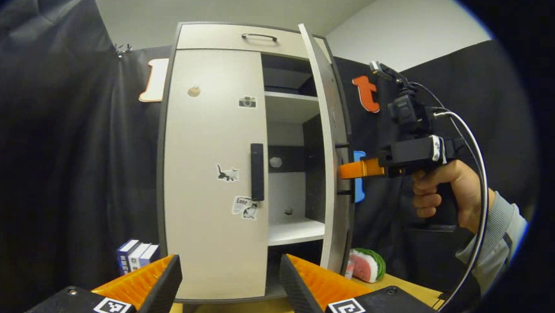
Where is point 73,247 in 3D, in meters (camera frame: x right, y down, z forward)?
(-0.704, 0.373, 0.377)

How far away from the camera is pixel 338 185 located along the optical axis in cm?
34.5

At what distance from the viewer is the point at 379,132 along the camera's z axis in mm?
1112

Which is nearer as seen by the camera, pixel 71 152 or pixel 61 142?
pixel 61 142

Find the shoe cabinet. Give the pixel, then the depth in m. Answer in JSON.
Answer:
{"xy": [239, 40], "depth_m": 0.539}

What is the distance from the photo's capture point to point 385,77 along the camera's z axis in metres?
0.395

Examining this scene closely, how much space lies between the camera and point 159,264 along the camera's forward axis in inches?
4.22

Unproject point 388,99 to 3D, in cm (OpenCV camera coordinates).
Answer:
(74.9, -42.4, 116.2)

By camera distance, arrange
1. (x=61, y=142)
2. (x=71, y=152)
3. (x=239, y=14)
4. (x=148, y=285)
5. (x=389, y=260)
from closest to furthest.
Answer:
(x=148, y=285) → (x=61, y=142) → (x=71, y=152) → (x=389, y=260) → (x=239, y=14)

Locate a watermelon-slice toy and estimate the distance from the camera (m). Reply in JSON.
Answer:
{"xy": [367, 264], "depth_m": 0.675}

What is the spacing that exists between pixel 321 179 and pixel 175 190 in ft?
1.646

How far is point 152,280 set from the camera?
86 millimetres

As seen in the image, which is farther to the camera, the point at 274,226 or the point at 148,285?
the point at 274,226

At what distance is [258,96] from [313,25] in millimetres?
2221

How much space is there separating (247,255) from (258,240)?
54 millimetres

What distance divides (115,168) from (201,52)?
0.701 meters

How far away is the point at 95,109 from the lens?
610 mm

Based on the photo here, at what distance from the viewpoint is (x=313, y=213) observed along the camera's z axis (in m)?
0.778

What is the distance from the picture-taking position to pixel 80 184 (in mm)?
506
